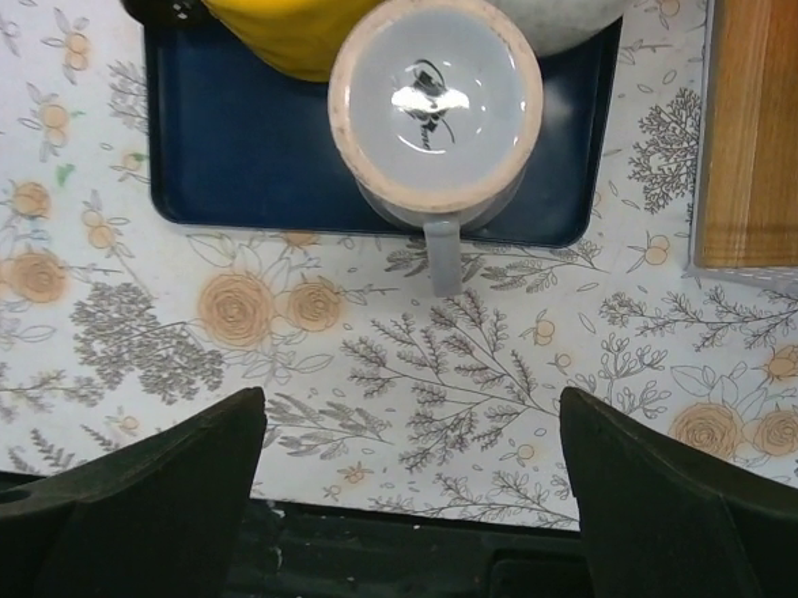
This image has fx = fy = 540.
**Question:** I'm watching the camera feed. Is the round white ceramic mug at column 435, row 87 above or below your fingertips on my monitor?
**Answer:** above

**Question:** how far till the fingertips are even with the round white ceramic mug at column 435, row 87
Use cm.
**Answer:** around 8.6 centimetres

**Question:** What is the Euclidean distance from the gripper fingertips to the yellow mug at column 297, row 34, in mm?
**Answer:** around 141 millimetres

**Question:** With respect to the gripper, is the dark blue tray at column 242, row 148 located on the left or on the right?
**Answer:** left

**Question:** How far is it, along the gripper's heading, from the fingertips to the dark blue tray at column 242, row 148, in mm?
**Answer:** around 154 millimetres

